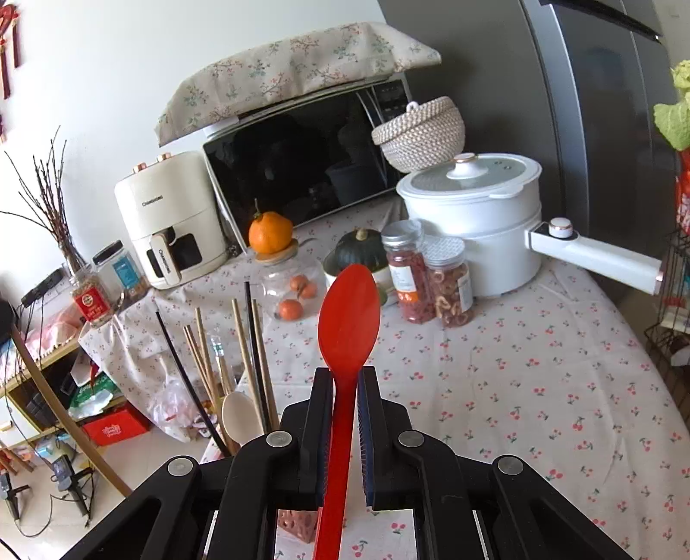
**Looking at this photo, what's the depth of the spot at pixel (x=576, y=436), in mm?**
242 mm

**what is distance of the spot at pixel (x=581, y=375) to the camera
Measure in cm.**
29.8 cm

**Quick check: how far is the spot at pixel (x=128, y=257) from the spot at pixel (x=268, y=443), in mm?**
810 mm

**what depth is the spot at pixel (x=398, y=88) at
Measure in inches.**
23.4 in

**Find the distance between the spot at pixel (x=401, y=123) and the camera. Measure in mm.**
470 mm

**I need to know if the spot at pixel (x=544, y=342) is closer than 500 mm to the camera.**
yes

